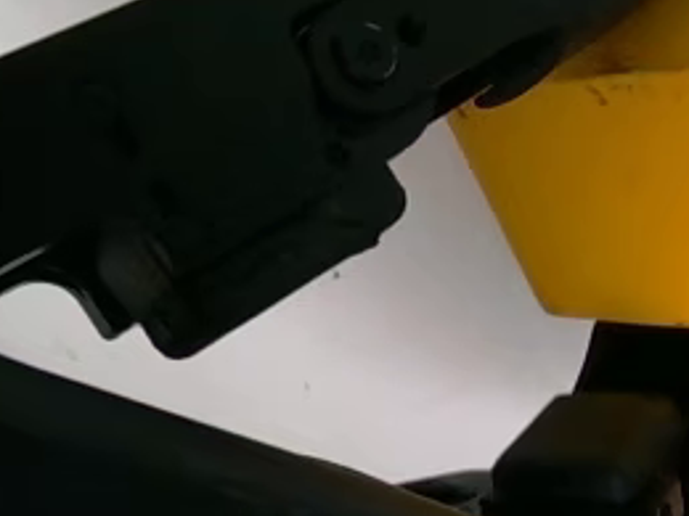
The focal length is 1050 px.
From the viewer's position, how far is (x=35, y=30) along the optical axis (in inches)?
10.03

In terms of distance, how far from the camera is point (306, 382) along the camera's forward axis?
0.367m

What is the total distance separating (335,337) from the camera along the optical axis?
0.328 m

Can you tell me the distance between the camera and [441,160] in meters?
0.232

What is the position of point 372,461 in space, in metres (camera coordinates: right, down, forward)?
(0.011, 0.079, 0.404)

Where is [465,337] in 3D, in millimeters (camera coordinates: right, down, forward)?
(34, 23, 293)

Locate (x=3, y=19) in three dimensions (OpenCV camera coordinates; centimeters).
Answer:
(-7.8, -5.5, 25.7)

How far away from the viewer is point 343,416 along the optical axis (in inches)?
14.93

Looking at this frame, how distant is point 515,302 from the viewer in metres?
0.267

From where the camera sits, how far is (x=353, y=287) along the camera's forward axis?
0.296m

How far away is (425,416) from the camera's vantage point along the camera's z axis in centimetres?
35.0

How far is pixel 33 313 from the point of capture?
411 mm
